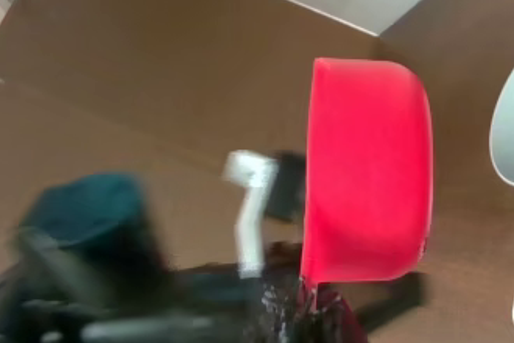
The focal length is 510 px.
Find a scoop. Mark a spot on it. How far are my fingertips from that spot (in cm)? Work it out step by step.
Where the fingertips would meet: pixel (312, 316), depth ≈ 9.5 cm
Scoop: pixel (368, 198), depth ≈ 9.2 cm
Forward = object depth − fingertip depth = 9.2 − 9.5 = -0.3 cm
Right of the fingertips ≈ 1.0 cm
Down from the fingertips ≈ -2.2 cm
Distance = √(forward² + right² + down²) = √((-0.3)² + 1.0² + (-2.2)²) = 2.4 cm
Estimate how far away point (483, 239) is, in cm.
48.6
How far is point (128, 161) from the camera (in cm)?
104.6
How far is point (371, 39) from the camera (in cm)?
120.3
